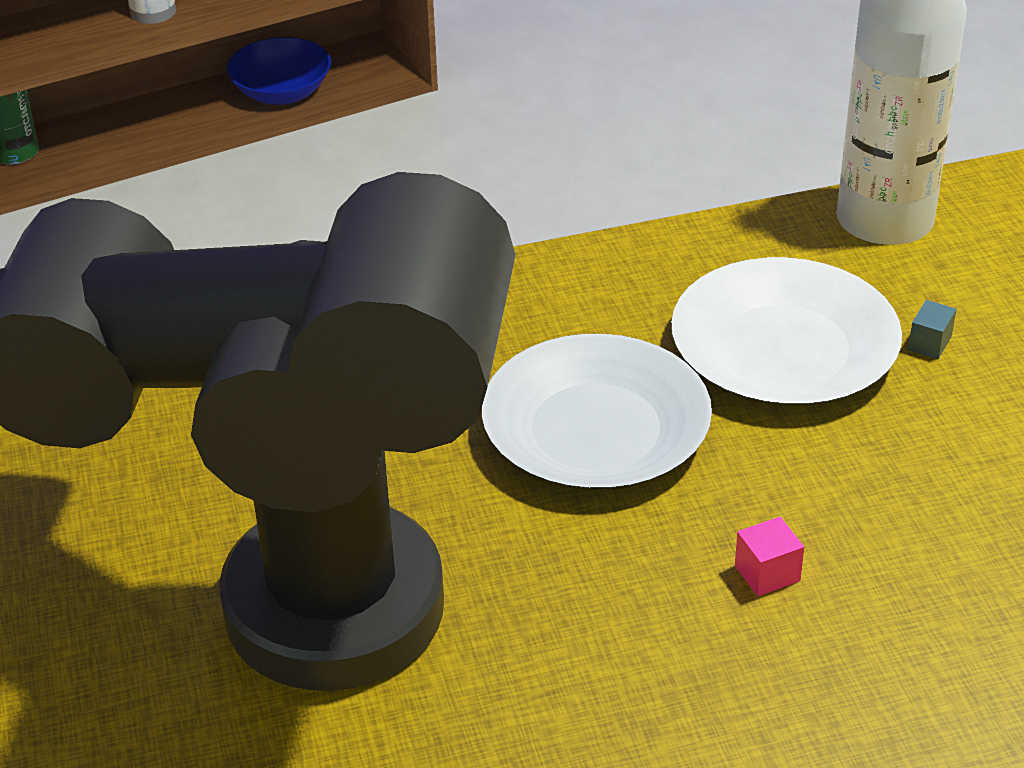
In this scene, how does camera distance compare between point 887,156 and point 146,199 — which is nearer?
point 887,156

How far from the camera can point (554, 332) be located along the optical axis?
1.42 m

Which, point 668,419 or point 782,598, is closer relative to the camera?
point 782,598

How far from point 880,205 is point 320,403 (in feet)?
1.98

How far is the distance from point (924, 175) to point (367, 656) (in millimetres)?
590

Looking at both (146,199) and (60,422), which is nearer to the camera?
(60,422)

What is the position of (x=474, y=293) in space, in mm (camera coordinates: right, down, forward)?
(-20, -47, 1012)

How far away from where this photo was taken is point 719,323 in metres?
1.41

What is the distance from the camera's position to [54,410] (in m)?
1.15

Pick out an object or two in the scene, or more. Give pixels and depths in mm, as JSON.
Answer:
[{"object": "plate", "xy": [786, 330], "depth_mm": 1410}]

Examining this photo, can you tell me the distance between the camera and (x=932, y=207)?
1486mm

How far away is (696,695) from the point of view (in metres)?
1.16

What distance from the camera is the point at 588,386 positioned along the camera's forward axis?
1.37m

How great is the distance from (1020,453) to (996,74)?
1589 mm

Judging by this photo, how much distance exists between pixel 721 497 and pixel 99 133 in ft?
5.37

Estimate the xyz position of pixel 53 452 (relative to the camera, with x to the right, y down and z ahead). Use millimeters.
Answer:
(-315, 47, 1333)

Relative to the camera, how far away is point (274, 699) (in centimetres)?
116.6

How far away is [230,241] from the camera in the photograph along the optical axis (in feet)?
8.27
